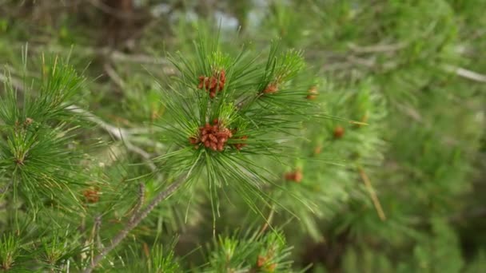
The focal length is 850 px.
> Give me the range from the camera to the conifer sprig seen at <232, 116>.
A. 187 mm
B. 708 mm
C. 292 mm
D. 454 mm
B. 708 mm
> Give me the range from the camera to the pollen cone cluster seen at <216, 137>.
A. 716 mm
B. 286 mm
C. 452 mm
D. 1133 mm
A. 716 mm
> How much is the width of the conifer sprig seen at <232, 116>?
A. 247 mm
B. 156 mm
B. 156 mm
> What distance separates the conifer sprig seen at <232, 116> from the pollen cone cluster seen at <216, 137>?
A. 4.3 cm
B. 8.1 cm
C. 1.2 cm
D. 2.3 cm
D. 2.3 cm
